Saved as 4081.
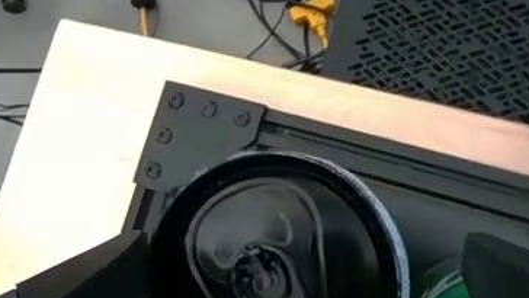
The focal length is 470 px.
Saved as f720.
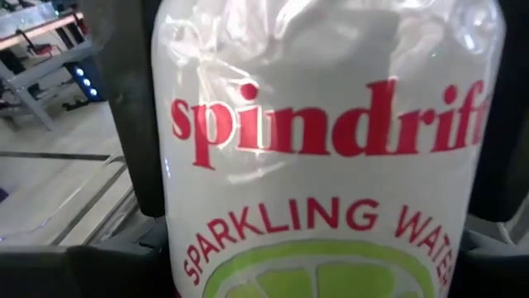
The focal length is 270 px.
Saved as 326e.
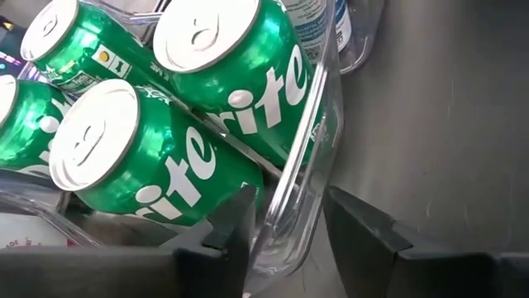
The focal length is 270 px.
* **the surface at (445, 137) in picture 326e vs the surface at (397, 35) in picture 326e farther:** The surface at (397, 35) in picture 326e.
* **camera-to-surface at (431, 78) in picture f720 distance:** 5 centimetres.
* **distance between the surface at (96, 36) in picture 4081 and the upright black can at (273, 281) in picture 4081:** 26 centimetres.
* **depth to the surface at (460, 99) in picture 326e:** 18 centimetres.
